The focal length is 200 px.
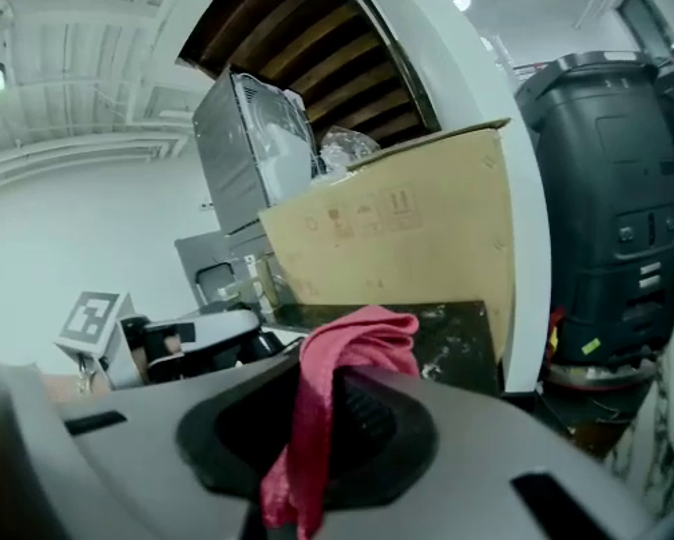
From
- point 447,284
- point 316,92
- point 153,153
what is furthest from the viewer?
point 153,153

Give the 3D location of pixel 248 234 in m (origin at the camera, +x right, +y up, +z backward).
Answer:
(-0.456, 0.182, -0.966)

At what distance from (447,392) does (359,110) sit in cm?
219.6

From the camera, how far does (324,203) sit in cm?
36.7

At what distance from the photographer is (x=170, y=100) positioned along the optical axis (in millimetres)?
1186

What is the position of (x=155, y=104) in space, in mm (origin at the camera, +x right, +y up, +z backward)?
(-1689, 1580, -1113)

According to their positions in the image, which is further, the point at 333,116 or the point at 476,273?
the point at 333,116

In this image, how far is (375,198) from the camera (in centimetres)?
31.8

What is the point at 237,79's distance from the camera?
0.69 m

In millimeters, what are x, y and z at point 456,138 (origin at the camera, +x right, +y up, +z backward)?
(167, 175, -226)

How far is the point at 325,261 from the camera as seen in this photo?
436mm

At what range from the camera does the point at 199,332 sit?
14.5cm

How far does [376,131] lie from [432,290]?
2.11 metres

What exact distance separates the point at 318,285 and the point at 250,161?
2.309ft

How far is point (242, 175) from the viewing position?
0.84 m

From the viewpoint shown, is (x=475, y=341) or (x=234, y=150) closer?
(x=475, y=341)

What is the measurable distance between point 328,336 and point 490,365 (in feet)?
0.67

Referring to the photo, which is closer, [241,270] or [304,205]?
[304,205]

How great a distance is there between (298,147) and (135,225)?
2.03 m

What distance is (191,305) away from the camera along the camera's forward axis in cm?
197.9

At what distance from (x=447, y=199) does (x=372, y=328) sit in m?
0.26

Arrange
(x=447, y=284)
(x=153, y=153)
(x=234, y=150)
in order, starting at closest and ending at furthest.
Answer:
1. (x=447, y=284)
2. (x=234, y=150)
3. (x=153, y=153)

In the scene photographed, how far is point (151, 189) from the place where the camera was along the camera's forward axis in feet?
5.46
